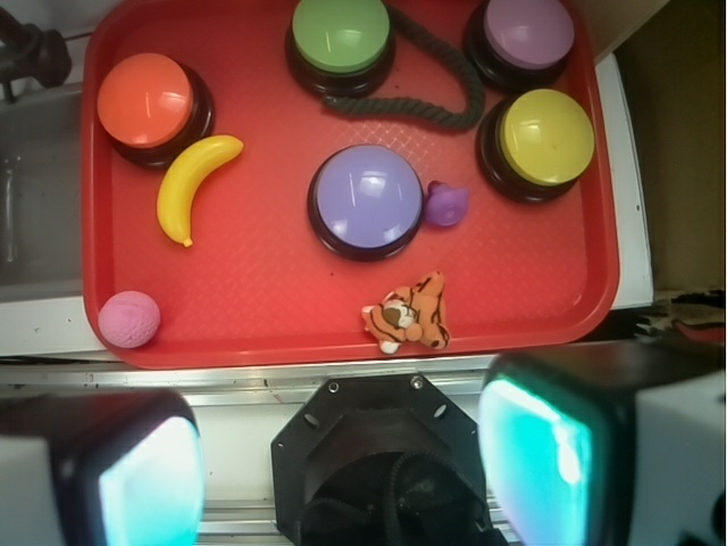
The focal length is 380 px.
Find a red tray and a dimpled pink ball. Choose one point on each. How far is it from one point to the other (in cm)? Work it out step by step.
Red tray: pixel (240, 324), depth ≈ 29.1 cm
Dimpled pink ball: pixel (128, 320), depth ≈ 25.9 cm
Offset in the image plane ≈ 7.2 cm
Depth offset = 29.1 − 25.9 = 3.2 cm
Total distance = √(offset in the image plane² + depth offset²) = √(7.2² + 3.2²) = 7.9 cm
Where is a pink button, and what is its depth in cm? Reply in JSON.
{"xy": [528, 32], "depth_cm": 27.4}
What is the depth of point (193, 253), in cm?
29.2
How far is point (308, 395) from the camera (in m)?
0.29
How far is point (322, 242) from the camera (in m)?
0.29
